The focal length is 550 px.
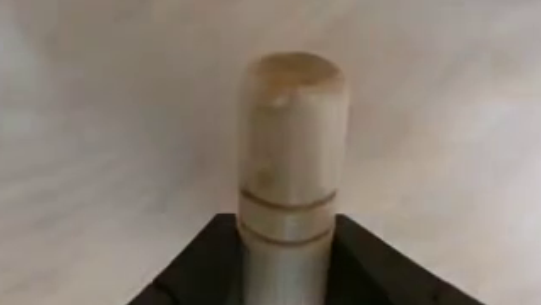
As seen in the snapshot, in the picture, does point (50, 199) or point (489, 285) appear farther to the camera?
point (489, 285)

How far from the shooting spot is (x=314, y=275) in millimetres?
93

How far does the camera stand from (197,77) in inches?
4.05

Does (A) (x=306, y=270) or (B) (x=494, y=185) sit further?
(B) (x=494, y=185)

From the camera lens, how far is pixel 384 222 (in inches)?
5.59

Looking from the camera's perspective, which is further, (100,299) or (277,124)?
(100,299)

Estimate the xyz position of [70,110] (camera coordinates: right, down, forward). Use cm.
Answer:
(-3.8, -0.8, 9.9)

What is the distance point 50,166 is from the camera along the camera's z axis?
105mm

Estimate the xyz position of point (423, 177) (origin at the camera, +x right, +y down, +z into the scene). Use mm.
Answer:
(37, 6, 136)

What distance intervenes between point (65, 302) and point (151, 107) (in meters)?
0.057

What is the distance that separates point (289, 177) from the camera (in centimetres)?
8.3

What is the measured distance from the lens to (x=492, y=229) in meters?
0.156

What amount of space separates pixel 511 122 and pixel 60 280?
0.112m

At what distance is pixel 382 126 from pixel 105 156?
60 mm

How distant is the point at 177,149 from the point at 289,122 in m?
0.039

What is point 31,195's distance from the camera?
0.108m

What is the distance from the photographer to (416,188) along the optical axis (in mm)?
138

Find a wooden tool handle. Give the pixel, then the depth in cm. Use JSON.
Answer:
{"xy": [289, 175], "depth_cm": 8.3}
